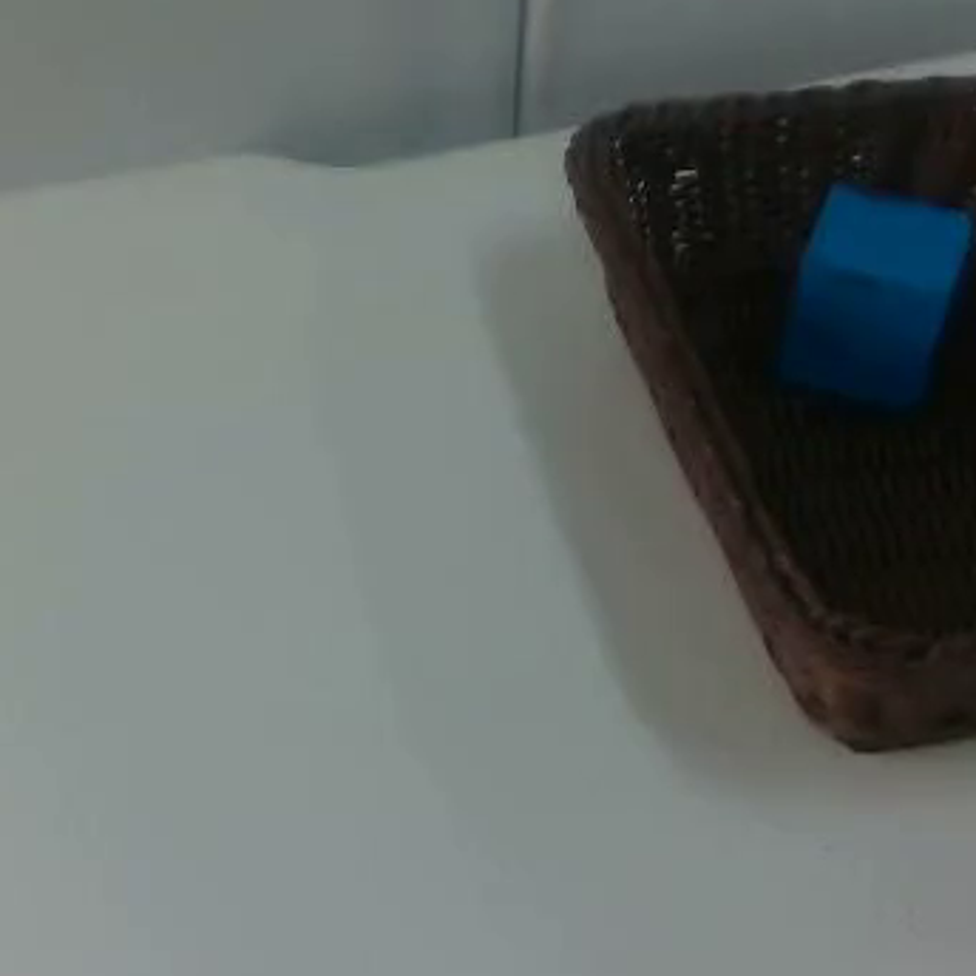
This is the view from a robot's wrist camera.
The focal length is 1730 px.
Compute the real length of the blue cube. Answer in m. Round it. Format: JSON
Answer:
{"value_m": 0.07}
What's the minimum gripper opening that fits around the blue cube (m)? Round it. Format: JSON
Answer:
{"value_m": 0.05}
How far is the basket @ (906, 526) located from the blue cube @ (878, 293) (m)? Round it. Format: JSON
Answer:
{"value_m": 0.08}
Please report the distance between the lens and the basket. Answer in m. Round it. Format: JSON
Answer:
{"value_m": 0.58}
